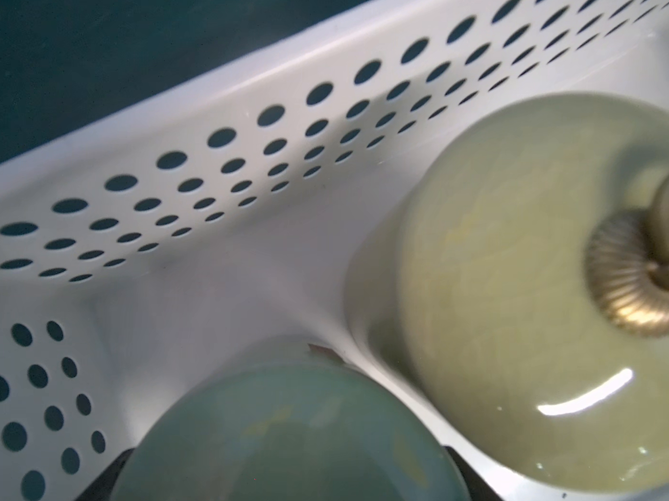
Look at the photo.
Compare the yellow-green canister at pixel 514,284 with the surface at 664,491: which one is closer to the camera?
yellow-green canister at pixel 514,284
Say the depth of the surface at 326,63. Answer in centimetres. Round it.
8
Length of the straight line joining the yellow-green canister at pixel 514,284 and the surface at 320,250? Answer in centimetres. Round it.
9
What's nearer the camera in this picture, the surface at 103,322 or the surface at 100,207?
surface at 100,207
